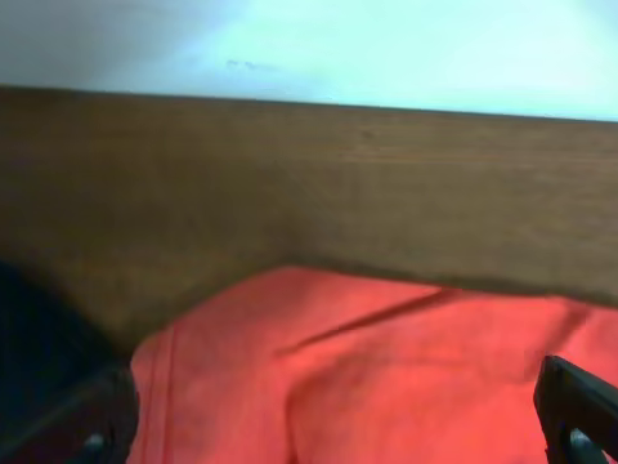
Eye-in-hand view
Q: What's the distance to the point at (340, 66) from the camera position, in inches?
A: 7.2 in.
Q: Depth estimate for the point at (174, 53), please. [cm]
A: 18.9 cm.
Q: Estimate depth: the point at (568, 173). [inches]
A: 7.3 in.
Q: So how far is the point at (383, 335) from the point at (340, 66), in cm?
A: 11.7 cm.
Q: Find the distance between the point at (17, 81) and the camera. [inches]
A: 8.9 in.
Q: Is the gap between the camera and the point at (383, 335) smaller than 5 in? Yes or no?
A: No.
